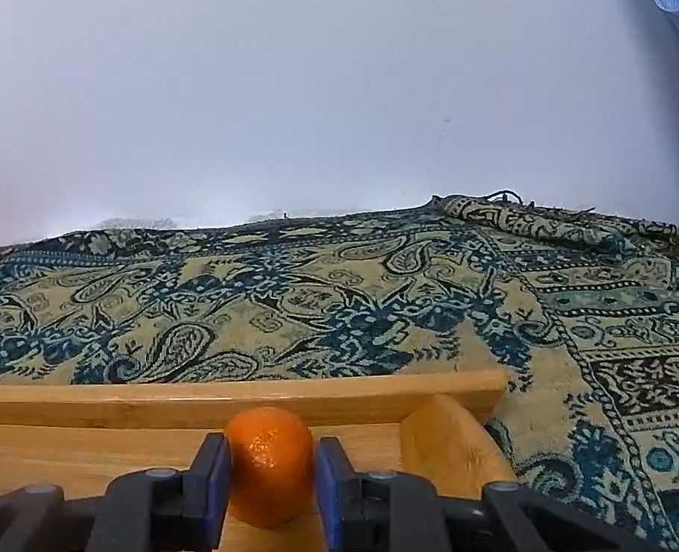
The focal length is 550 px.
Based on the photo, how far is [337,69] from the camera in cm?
50.0

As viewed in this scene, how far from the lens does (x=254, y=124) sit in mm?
524

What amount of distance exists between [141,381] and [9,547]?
0.21m

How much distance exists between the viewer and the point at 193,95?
1.675 ft

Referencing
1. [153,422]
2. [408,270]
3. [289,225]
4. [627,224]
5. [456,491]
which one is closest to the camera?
[456,491]

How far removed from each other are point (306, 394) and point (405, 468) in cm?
4.8

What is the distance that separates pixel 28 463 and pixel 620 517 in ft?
0.78

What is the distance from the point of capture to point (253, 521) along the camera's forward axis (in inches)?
6.22

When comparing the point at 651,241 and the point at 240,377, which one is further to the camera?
the point at 651,241

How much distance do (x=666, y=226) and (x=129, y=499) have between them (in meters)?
0.46

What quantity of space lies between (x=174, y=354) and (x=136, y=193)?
1.061 feet

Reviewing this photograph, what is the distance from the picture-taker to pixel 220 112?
517 mm

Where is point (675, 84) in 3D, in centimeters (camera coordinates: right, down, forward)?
(36.7, -20.8, 49.3)

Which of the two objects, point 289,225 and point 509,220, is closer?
point 509,220

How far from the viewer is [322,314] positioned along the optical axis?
0.31 m

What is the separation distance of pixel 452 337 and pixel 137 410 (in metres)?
0.16

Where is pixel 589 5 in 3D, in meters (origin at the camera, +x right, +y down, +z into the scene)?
(0.254, -0.268, 0.464)

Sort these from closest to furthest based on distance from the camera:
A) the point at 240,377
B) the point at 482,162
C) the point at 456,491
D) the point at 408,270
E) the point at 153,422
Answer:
the point at 456,491 < the point at 153,422 < the point at 240,377 < the point at 408,270 < the point at 482,162

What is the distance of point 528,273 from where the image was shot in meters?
0.35

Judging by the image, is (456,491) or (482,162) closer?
(456,491)

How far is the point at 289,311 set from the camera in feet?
1.05

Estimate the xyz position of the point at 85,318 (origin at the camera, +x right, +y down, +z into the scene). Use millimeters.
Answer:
(-164, 26, 332)

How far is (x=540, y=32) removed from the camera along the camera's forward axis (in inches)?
18.88
